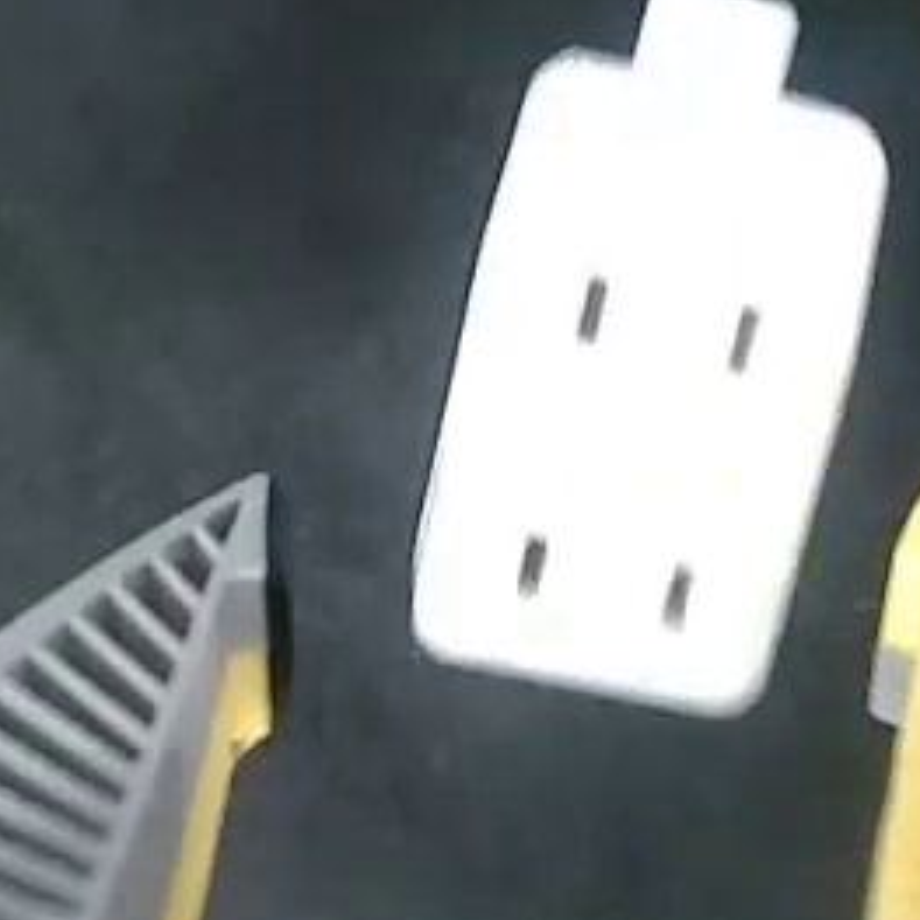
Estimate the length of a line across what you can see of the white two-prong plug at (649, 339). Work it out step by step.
Physical span ≈ 3.0 cm
Edges: (472, 301), (848, 382)
Apparent span = √((848 − 472)² + (382 − 301)²) = 385 px
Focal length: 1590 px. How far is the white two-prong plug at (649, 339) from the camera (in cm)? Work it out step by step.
Distance from the camera = focal length × physical span ÷ apparent span = 1590 × 3.0 ÷ 385 = 12.4 cm
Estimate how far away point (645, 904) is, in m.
0.151
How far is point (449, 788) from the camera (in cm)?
15.0
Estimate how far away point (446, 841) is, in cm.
15.2
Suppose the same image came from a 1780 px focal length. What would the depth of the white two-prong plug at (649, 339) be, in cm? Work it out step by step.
Distance from the camera = focal length × physical span ÷ apparent span = 1780 × 3.0 ÷ 385 = 13.9 cm
